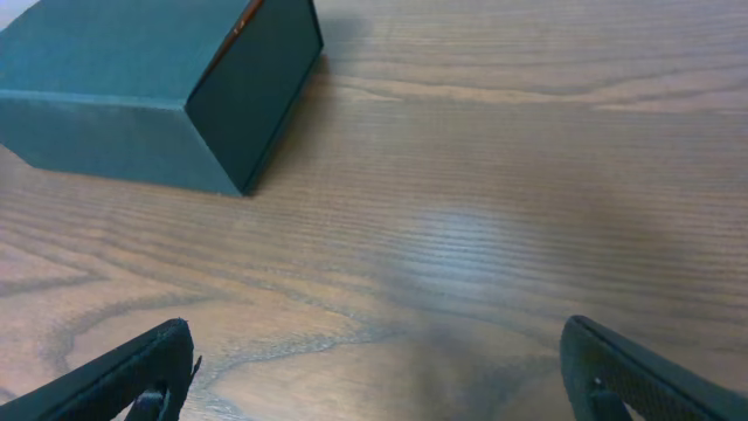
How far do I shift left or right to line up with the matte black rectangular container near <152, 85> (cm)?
12.0 cm left
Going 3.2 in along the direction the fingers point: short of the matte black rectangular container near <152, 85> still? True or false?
true
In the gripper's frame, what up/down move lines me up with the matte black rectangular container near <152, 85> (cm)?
4.7 cm up
